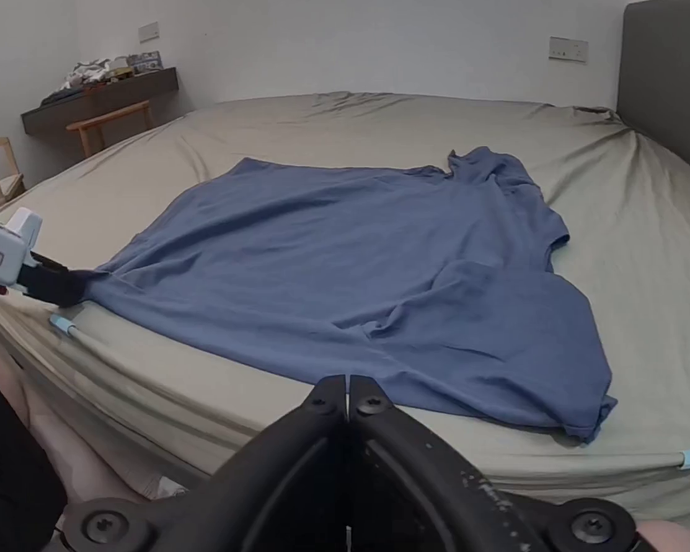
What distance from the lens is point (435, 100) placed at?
128.2 centimetres

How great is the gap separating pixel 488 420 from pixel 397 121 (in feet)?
3.14

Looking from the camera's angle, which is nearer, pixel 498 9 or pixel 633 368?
pixel 633 368

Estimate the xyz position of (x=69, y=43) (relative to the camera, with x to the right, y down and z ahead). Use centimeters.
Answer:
(-197.0, -152.6, 157.4)

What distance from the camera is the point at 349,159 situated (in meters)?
0.74

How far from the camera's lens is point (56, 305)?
38.7cm

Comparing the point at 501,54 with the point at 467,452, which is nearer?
the point at 467,452

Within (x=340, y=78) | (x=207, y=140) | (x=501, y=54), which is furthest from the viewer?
(x=340, y=78)

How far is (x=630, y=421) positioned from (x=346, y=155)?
72.4 cm

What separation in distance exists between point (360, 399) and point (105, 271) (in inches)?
19.20

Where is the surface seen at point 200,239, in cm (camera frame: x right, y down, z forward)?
(-21.8, -5.1, 50.1)

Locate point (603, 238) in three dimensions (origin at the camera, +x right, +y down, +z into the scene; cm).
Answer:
(38.2, -4.4, 42.8)

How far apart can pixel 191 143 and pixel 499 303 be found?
40.04 inches

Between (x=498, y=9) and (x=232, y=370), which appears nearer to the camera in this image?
(x=232, y=370)

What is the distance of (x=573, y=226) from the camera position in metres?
0.46

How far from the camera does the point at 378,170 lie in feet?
2.20

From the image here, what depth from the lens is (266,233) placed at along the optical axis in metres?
0.51

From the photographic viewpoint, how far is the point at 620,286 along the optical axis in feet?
1.14

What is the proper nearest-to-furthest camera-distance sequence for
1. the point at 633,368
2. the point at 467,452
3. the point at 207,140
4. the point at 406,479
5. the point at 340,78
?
the point at 406,479
the point at 467,452
the point at 633,368
the point at 207,140
the point at 340,78

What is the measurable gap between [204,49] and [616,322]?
6.665 ft

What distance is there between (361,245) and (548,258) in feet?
0.80

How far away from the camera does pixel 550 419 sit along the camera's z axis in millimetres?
233

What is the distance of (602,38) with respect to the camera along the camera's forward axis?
96.7 cm
